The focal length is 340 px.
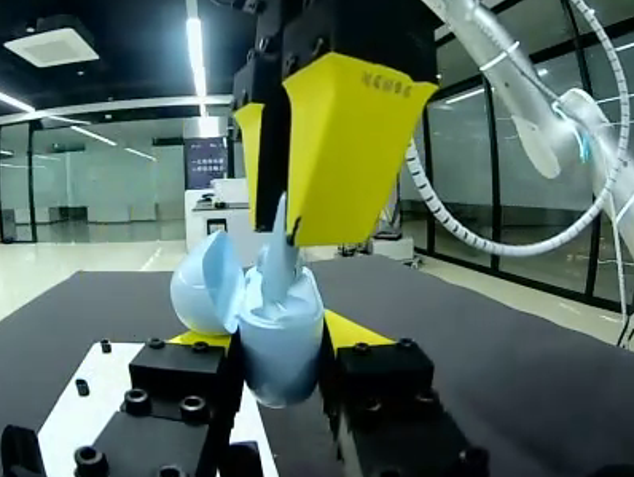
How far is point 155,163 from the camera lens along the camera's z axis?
14.080 feet

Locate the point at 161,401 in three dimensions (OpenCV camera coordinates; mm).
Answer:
(-36, 41, 68)

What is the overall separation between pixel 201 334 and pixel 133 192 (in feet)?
16.249

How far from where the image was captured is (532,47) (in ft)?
5.660

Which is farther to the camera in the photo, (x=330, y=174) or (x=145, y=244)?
(x=145, y=244)

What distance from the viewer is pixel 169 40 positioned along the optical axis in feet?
9.863

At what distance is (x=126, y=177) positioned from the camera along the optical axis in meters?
4.233

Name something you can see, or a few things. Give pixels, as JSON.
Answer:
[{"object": "pale earbud", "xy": [284, 244]}]

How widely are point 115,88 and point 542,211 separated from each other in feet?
17.819

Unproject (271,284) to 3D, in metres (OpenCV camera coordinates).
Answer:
(-0.012, 0.013, 0.092)

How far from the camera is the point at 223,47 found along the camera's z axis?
3.323 metres

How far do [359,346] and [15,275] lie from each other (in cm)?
372.2

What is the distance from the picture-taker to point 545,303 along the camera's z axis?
5.594 feet

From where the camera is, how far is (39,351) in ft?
0.834

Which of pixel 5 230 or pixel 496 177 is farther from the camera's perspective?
pixel 5 230

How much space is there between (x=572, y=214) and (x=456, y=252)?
1.243m

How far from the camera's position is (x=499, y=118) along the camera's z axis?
2233mm

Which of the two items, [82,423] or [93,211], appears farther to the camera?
[93,211]
